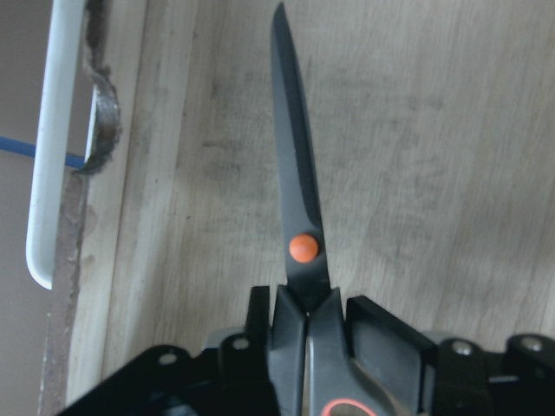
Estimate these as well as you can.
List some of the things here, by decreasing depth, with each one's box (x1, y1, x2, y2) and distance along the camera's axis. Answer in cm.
1. blue cable: [0, 136, 84, 169], 31.1 cm
2. white plastic handle: [26, 0, 85, 289], 18.4 cm

